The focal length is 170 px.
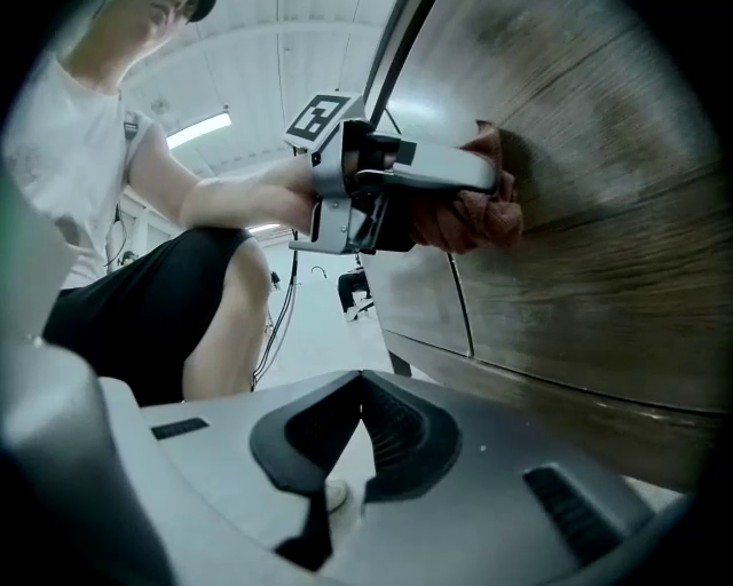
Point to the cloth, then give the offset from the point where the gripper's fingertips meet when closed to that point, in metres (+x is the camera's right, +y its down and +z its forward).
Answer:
(481,223), offset (0.088, -0.099, -0.002)

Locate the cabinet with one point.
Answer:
[561, 286]

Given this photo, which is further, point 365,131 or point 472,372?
point 472,372

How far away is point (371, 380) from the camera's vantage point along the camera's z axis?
92 millimetres

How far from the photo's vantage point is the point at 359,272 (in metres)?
2.294

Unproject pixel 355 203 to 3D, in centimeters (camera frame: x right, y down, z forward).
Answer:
(-0.9, -7.5, 14.1)

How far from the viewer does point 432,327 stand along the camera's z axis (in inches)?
12.24

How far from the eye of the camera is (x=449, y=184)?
10.6cm

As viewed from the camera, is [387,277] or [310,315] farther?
[310,315]

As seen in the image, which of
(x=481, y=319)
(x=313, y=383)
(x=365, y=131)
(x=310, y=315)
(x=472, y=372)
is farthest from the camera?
(x=310, y=315)

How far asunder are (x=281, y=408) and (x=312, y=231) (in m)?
0.145

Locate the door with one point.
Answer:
[607,230]

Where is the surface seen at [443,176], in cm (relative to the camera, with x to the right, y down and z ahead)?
(5.5, -7.9, 10.3)

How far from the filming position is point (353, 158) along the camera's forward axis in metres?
0.123

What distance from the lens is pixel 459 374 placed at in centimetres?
25.7

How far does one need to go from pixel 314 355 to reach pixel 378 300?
1.629 m

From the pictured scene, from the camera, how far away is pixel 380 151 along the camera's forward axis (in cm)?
11.5

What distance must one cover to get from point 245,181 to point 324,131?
3.70 inches

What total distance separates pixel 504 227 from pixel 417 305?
0.255 m

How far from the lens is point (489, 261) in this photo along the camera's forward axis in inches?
6.57
